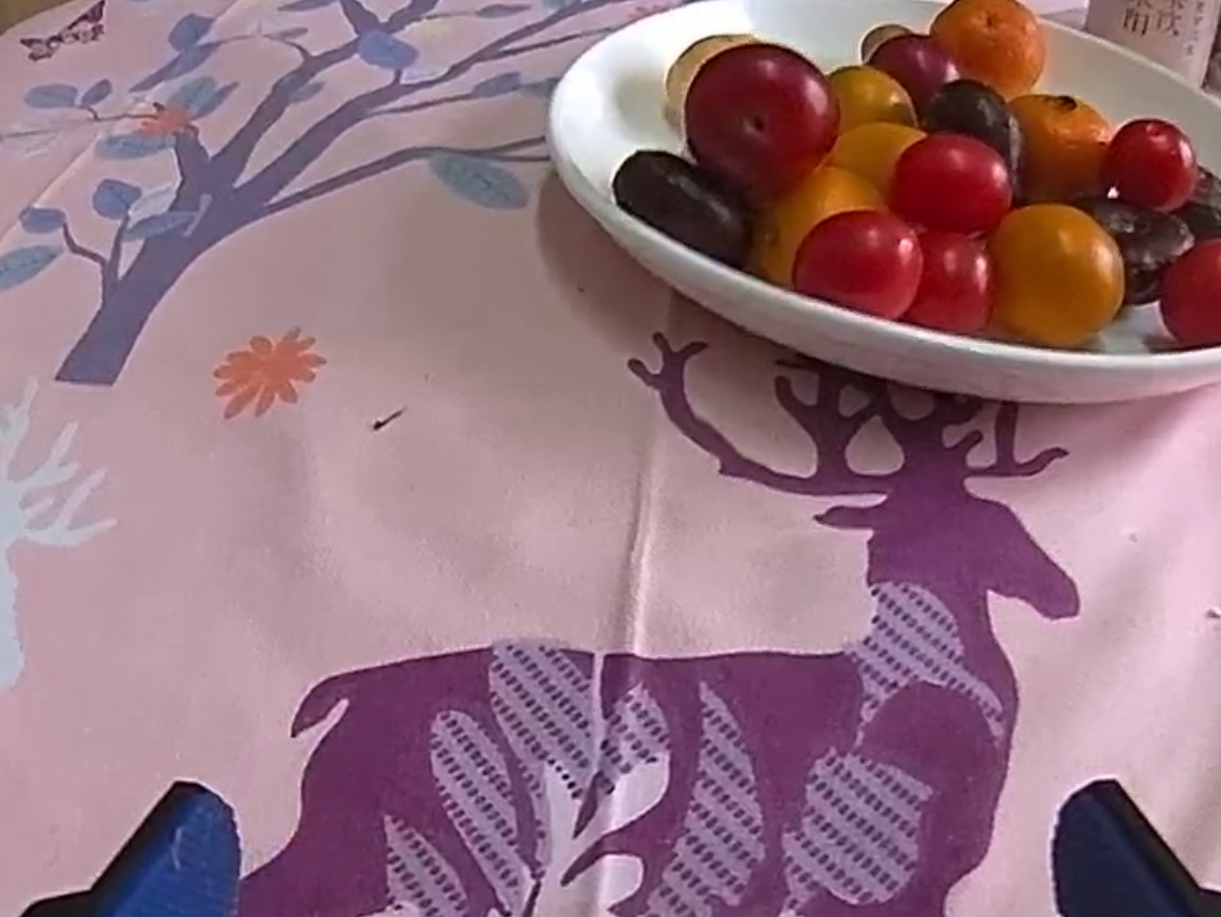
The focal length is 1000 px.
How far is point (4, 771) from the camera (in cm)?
17.5
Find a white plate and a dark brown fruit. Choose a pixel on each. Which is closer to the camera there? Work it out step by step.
White plate: at (608, 108), depth ≈ 31.6 cm
Dark brown fruit: at (661, 189), depth ≈ 24.0 cm
Depths: 24.0 < 31.6
Closer to the camera: dark brown fruit
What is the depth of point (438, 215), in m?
0.304
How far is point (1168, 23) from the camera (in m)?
0.370
